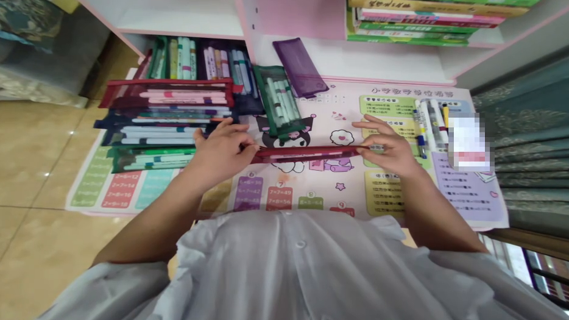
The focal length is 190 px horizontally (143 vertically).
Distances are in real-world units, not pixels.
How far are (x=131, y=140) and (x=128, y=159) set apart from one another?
6.1 cm

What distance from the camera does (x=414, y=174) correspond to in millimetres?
307

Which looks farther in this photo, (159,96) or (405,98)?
(405,98)

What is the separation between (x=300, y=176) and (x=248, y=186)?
0.10 meters

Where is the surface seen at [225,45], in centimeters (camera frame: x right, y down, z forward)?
(-13.5, -34.3, 38.3)

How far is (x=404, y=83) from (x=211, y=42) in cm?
47.0

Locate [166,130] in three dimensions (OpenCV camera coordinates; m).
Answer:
(-0.209, -0.070, 0.332)

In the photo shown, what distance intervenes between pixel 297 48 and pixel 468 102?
0.45 m

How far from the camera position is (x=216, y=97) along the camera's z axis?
1.070 feet

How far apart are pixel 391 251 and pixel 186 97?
41.3 centimetres

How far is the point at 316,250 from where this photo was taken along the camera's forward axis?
0.22 m

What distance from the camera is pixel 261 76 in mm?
394

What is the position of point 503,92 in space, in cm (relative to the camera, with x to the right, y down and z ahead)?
(89.6, -36.1, 69.9)

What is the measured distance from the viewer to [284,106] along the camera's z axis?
382mm

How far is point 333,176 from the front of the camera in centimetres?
38.4

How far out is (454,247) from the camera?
1.032 feet

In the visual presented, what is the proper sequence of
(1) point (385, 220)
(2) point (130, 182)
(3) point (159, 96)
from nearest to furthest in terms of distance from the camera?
1. (1) point (385, 220)
2. (3) point (159, 96)
3. (2) point (130, 182)

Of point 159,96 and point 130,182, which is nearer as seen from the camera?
point 159,96

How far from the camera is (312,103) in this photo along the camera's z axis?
1.335 ft

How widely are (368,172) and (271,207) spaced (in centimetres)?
21.1

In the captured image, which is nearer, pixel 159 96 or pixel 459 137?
pixel 159 96

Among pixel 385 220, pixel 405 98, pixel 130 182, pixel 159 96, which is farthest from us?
pixel 405 98

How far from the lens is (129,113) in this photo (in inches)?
14.93
